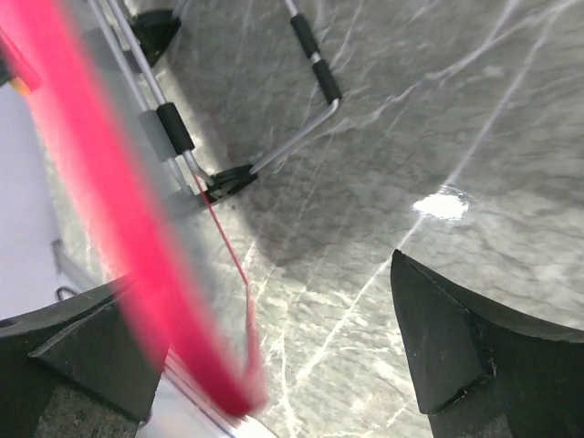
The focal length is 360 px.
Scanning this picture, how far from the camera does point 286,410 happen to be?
0.372 metres

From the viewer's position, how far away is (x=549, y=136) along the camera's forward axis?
0.168 meters

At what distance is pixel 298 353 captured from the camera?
0.333 m

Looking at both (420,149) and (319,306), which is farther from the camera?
(319,306)

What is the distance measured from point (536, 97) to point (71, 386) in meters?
0.207

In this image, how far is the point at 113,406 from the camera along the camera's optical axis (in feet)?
0.306

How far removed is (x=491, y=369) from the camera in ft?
0.231

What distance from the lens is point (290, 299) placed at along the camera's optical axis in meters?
0.319

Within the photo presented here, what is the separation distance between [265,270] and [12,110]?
592 mm

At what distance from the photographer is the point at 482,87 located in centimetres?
18.0

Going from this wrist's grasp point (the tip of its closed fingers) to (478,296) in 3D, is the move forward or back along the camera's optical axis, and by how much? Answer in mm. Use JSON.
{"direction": "back", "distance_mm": 54}

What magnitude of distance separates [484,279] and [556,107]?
9.7 centimetres

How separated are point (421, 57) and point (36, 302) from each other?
88.5 centimetres

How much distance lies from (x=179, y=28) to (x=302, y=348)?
305 mm

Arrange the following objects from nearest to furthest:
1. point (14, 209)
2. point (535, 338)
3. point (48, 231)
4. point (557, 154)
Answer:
1. point (535, 338)
2. point (557, 154)
3. point (14, 209)
4. point (48, 231)

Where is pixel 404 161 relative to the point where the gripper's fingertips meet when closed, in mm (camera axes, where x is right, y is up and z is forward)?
(69, 52, 67)

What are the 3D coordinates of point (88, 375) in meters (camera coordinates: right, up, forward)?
(-0.049, -0.037, 0.082)

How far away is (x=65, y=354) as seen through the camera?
2.93 inches

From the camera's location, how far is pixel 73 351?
0.253 feet

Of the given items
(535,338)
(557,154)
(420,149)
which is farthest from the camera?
(420,149)

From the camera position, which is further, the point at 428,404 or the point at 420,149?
the point at 420,149

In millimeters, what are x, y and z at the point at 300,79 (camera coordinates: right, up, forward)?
(1, 95, 246)

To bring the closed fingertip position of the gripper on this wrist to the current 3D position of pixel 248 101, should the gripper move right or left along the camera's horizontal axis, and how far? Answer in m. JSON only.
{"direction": "left", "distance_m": 0.035}

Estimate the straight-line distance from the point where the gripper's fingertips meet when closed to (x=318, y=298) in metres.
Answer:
0.156

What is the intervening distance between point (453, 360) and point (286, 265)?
0.746 feet

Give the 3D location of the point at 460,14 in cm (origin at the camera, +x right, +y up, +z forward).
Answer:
(8.0, 10.1, 17.7)

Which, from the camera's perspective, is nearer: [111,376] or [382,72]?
[111,376]
